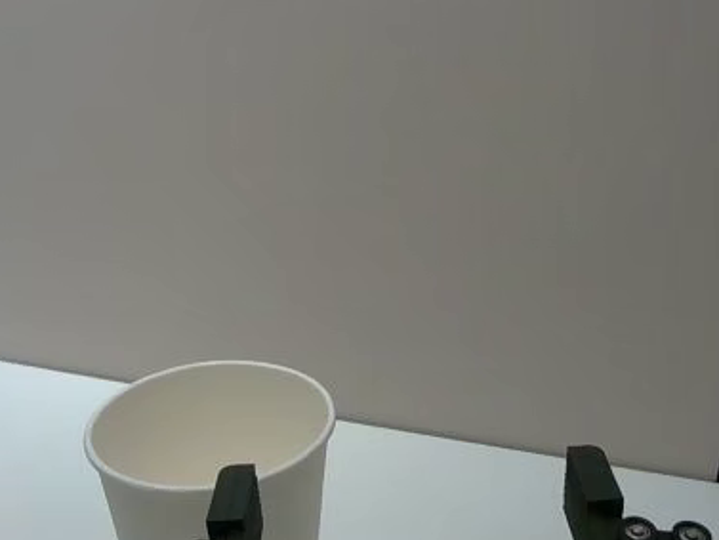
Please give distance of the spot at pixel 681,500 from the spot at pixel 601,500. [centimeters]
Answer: The distance separating the spot at pixel 681,500 and the spot at pixel 601,500 is roughly 29.9 centimetres.
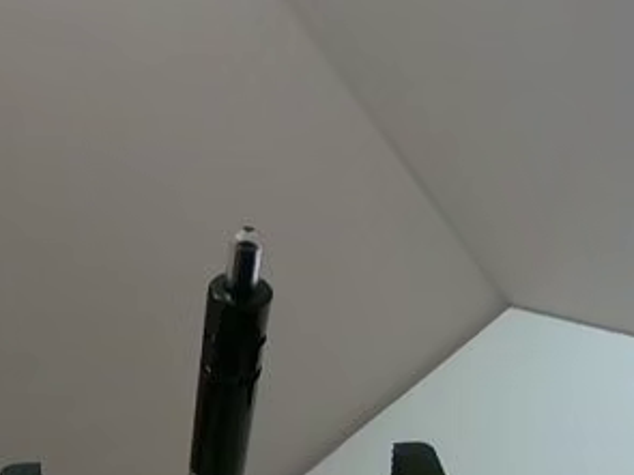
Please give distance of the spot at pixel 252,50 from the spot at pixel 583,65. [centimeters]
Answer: The distance separating the spot at pixel 252,50 and the spot at pixel 583,65 is roughly 35.3 centimetres.
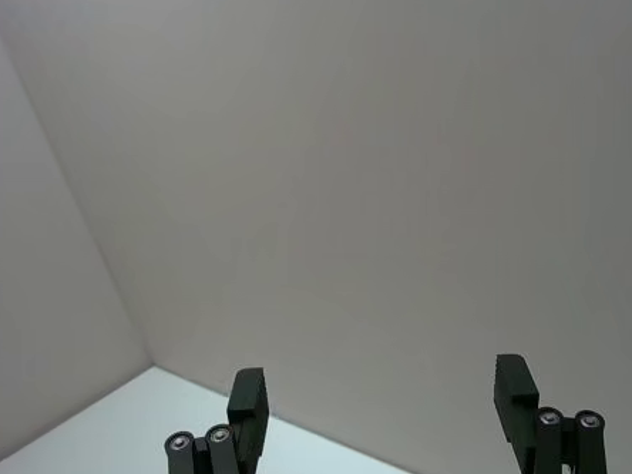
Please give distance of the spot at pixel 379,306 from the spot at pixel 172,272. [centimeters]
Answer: The distance separating the spot at pixel 379,306 and the spot at pixel 172,272 is roughly 34.8 centimetres.
